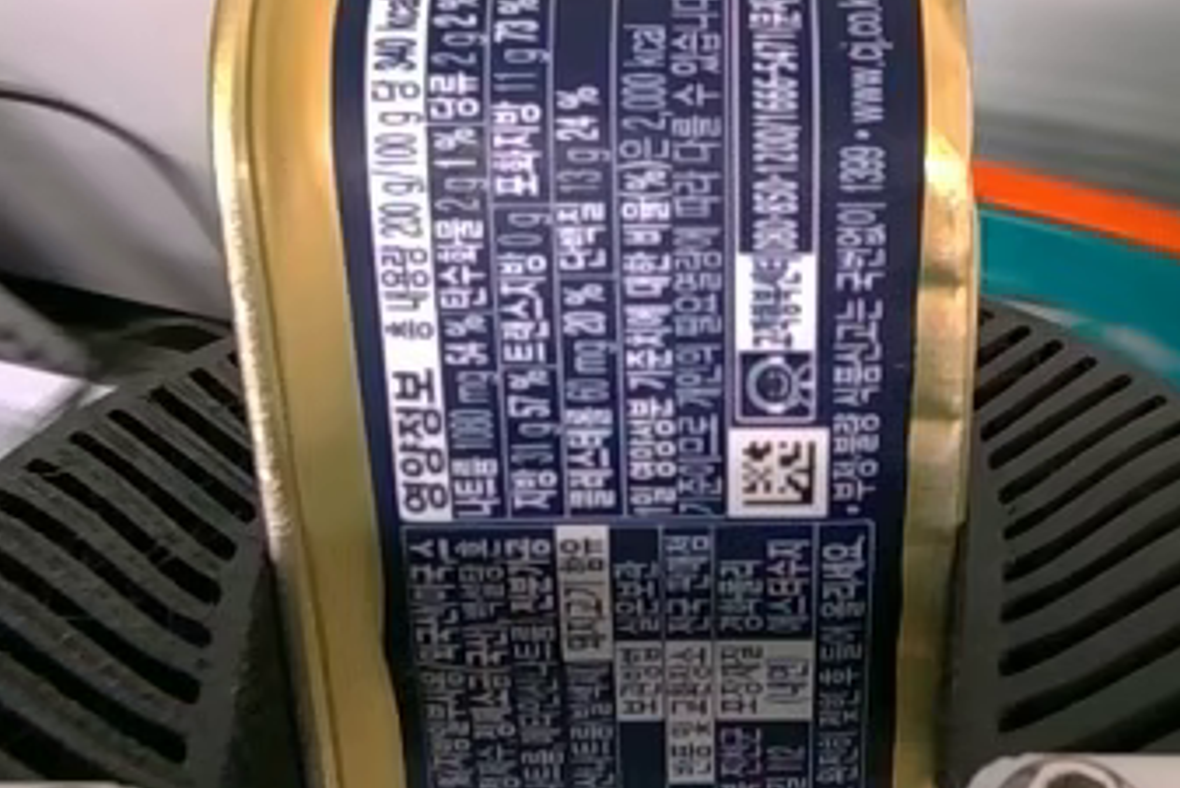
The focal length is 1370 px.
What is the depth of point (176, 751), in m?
0.082
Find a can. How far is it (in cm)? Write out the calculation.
Location: (632, 460)
Edges: (260, 453), (963, 419)
Size in the image = sqrt((963 - 260)^2 + (453 - 419)^2) = 704 px
True size: about 4.8 cm
Distance = focal length * true size / size in the image = 1370 * 4.8 / 704 = 9.3 cm
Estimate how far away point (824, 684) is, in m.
0.100
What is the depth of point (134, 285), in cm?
106.7
